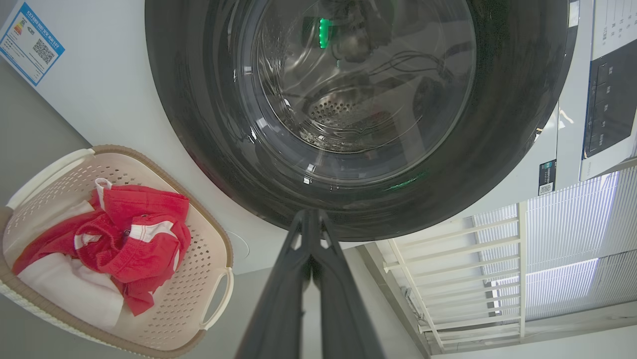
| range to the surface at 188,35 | 276 millimeters |
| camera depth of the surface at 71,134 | 423 millimeters |
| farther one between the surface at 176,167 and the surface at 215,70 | The surface at 176,167 |
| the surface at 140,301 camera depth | 391 millimeters |
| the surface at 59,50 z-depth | 338 millimeters |
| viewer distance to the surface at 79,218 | 343 millimeters |
